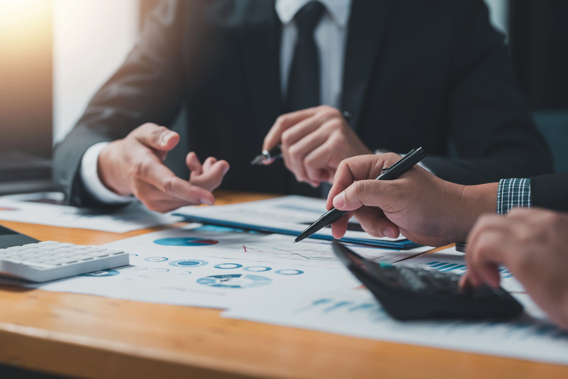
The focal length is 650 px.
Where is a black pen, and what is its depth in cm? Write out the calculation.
Pixel: (383, 176)
Edge pixels: (292, 243), (423, 150)
Span in the image = √((423 − 292)² + (243 − 150)²) = 161 px
Real span ≈ 14.5 cm
Distance from the camera = focal length × real span ÷ span in the image = 650 × 14.5 ÷ 161 = 58.5 cm
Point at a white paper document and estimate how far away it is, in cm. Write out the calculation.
Pixel: (218, 268)
Edge pixels: (28, 285), (422, 248)
Span in the image = √((422 − 28)² + (285 − 248)²) = 396 px
Real span ≈ 32.3 cm
Distance from the camera = focal length × real span ÷ span in the image = 650 × 32.3 ÷ 396 = 53.0 cm
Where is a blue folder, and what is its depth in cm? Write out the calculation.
Pixel: (289, 232)
Edge pixels: (175, 215), (420, 245)
Span in the image = √((420 − 175)² + (245 − 215)²) = 247 px
Real span ≈ 24.5 cm
Distance from the camera = focal length × real span ÷ span in the image = 650 × 24.5 ÷ 247 = 64.5 cm
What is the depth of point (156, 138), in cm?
74.9
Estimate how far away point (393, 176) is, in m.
0.58
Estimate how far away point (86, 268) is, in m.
0.52
